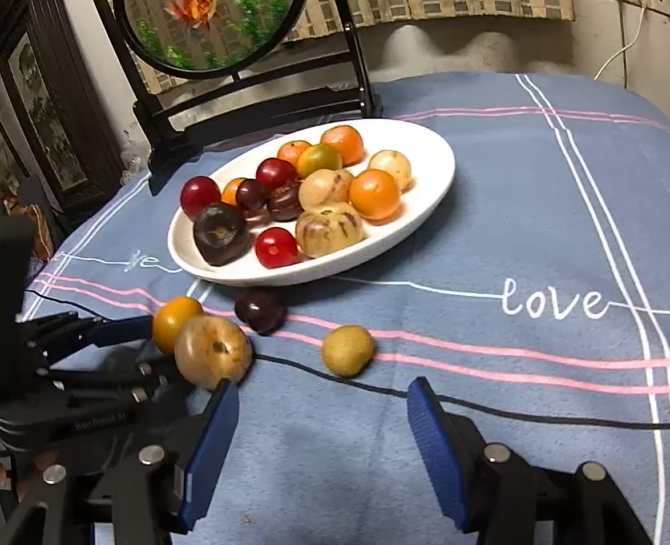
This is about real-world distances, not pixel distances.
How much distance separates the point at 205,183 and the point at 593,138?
39.1 cm

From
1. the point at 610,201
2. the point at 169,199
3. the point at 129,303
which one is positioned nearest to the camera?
the point at 610,201

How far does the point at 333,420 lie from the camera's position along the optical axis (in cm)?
16.5

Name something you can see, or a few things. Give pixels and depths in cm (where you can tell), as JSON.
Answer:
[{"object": "white oval plate", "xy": [429, 175]}, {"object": "dark purple fruit", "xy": [261, 311], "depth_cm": 21.1}, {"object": "worktop", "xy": [529, 209], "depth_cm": 23.3}, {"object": "tan round fruit", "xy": [212, 352], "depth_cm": 18.8}, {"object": "small yellow-green fruit", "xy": [347, 351], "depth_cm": 17.5}]

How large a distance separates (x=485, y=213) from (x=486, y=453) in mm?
208

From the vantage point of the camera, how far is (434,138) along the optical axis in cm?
29.2

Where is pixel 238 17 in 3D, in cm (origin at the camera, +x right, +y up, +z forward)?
(-12.3, 34.1, 36.3)

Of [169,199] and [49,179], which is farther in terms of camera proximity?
[49,179]

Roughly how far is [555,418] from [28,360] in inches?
10.55

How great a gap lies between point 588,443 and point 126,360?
305 millimetres

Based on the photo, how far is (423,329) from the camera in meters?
0.188

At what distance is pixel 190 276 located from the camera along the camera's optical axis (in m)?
0.287

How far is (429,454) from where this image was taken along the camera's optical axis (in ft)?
0.292

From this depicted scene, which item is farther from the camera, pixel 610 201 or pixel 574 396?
pixel 610 201

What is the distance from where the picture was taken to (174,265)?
0.313 m

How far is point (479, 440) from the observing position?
8.0cm

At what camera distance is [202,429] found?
8.3cm

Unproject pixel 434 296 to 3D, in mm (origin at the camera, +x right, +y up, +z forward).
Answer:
(60, -14, 204)
